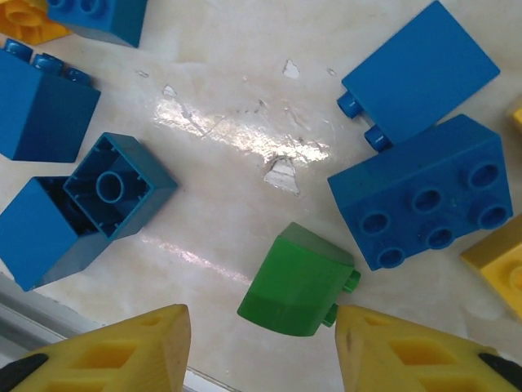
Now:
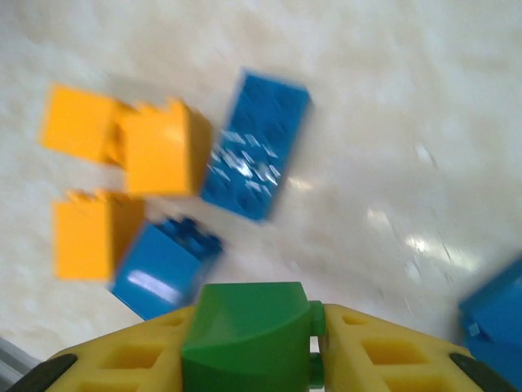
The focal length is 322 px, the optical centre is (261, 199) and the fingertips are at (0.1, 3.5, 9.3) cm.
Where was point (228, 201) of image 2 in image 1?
[75, 10]
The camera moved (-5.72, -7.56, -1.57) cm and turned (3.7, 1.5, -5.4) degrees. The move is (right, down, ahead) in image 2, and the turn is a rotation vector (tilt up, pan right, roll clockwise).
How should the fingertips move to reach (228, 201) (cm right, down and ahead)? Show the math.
Match in image 1: (75, 10)
Lens distortion: small
With the camera's turn undone = (75, 10) rotated by (-3.7, -1.5, 5.4) degrees = (88, 18)
Shift in y = 18 - 201 = -183 px
Pixels from centre = 18 - 199 = -181 px
Depth = (focal length * move down - pixels from centre * move ahead) / shift = (322 * (-7.56) - (-181) * (-1.57)) / (-183) = (-2434.32 - 284.17) / (-183) = -2718.49 / (-183) = 14.9 cm
Right of the camera = (x - centre x) * depth / focal length = (228 - 261) * 14.9 / 322 = -1.5 cm
Down from the camera = (y - centre y) * depth / focal length = (201 - 199) * 14.9 / 322 = 0.1 cm
Offset = (right, down, depth) - fingertips = (-1.5, 0.1, 14.9) - (0.1, 3.5, 9.3) = (-1.6, -3.4, 5.6) cm
Would the fingertips close on that exact spot? no
